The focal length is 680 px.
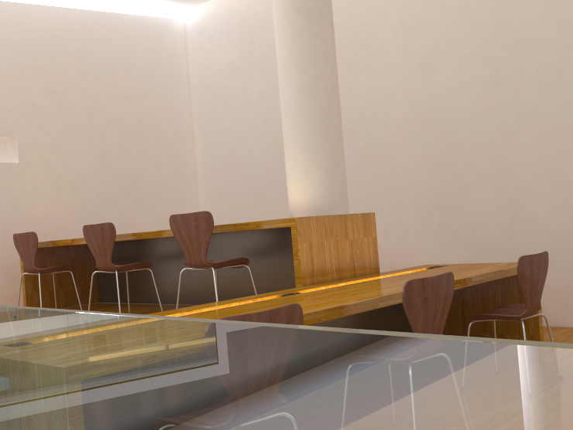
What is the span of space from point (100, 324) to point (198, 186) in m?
6.65

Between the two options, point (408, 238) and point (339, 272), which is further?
point (408, 238)

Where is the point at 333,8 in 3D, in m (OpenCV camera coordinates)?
(0.46, -1.99, 6.67)

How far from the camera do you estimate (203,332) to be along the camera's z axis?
1.22 m

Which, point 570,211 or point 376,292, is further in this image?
point 570,211

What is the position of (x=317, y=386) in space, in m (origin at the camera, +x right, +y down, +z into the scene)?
(0.05, 0.26, 1.02)

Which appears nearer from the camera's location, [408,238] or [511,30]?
[511,30]

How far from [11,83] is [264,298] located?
4.34 meters

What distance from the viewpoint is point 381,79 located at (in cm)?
635

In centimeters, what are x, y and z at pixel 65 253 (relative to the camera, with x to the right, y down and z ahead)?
(-201, 35, 614)

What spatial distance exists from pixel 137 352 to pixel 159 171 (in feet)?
21.1

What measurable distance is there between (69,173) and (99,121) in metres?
0.68

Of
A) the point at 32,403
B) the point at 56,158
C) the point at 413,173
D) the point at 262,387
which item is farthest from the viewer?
the point at 56,158

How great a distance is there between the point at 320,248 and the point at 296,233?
210 mm

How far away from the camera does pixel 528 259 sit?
137 inches

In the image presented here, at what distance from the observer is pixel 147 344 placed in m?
1.35

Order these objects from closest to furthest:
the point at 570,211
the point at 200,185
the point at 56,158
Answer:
the point at 570,211 < the point at 56,158 < the point at 200,185

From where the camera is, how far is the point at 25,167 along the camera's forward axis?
646 cm

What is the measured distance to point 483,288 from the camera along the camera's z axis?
14.4ft

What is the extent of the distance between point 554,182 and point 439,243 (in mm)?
1107

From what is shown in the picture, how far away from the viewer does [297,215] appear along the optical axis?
4.78 meters

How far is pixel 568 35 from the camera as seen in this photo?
5249mm

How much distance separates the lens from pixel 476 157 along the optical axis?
5.77m
